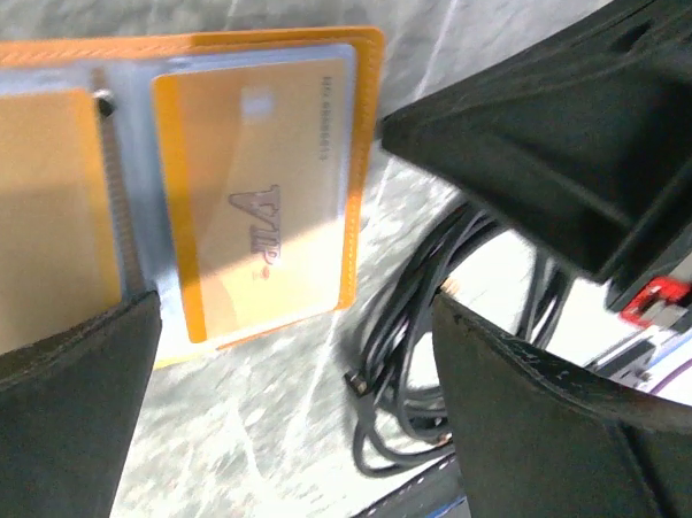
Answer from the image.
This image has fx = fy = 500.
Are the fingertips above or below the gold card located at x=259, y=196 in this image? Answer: The fingertips appear below the gold card located at x=259, y=196 in the image.
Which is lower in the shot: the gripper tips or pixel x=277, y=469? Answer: In the shot, pixel x=277, y=469 appears lower than the gripper tips.
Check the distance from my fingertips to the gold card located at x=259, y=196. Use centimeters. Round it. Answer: The gap is 3cm.
